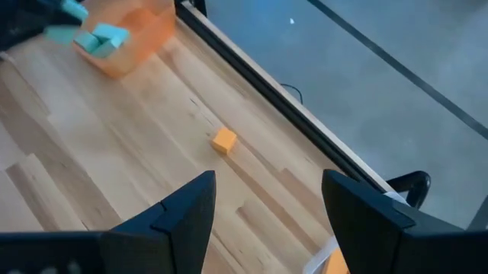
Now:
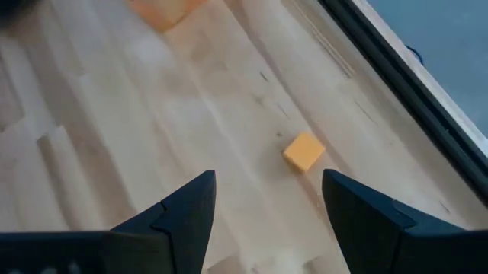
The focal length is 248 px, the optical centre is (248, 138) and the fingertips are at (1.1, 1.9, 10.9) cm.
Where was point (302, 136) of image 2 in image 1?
[221, 131]
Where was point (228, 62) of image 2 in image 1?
[168, 94]
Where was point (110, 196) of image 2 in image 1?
[85, 198]
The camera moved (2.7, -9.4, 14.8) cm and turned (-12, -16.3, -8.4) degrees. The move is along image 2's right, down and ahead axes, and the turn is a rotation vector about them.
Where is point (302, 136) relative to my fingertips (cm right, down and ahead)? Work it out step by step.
Same point in image 1: (221, 131)
Lens distortion: small
Corrected for the turn = (221, 131) rotated by (12, 16.3, 8.4) degrees = (298, 79)
Disparity in y = 79 - 136 = -57 px
Pixels from centre = 79 - 138 = -59 px
Depth = (focal length * move down - pixels from centre * move ahead) / disparity = (248 * (-9.4) - (-59) * 14.8) / (-57) = (-2331.2 - (-873.2)) / (-57) = -1458 / (-57) = 25.6 cm
Right of the camera = (x - centre x) * depth / focal length = (302 - 248) * 25.6 / 248 = 5.6 cm
Down from the camera = (y - centre y) * depth / focal length = (136 - 138) * 25.6 / 248 = -0.2 cm
From the fingertips = (right, down, depth) - fingertips = (5.6, -0.2, 25.6) - (1.1, 1.9, 10.9) = (4.5, -2.1, 14.7) cm
Between the fingers? no
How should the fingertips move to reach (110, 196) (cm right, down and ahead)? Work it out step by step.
Same point in image 1: (85, 198)
Lens distortion: small
Corrected for the turn = (85, 198) rotated by (12, 16.3, 8.4) degrees = (172, 125)
Disparity in y = 125 - 196 = -71 px
Pixels from centre = 125 - 138 = -13 px
Depth = (focal length * move down - pixels from centre * move ahead) / disparity = (248 * (-9.4) - (-13) * 14.8) / (-71) = (-2331.2 - (-192.4)) / (-71) = -2138.8 / (-71) = 30.1 cm
Right of the camera ≈ -16.9 cm
Down from the camera ≈ 7.2 cm
From the fingertips = (right, down, depth) - fingertips = (-16.9, 7.2, 30.1) - (1.1, 1.9, 10.9) = (-18.0, 5.3, 19.2) cm
Between the fingers? no
